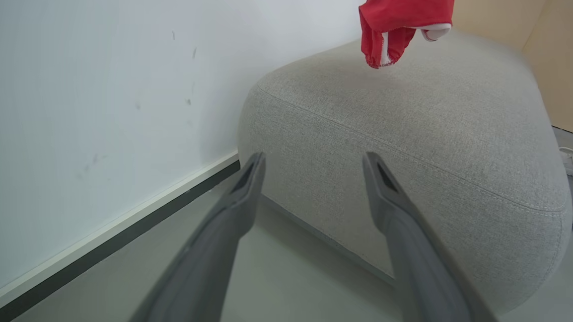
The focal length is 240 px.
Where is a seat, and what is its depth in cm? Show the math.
Position in the image: (417, 126)
Opposite edges: (245, 101), (571, 201)
Apparent span = √((571 - 245)² + (201 - 101)²) = 341 px
Physical span ≈ 51.0 cm
Distance = focal length · physical span / apparent span = 240 · 51.0 / 341 = 35.9 cm
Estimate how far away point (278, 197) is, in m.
0.476
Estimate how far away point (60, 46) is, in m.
0.300
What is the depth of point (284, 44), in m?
0.655
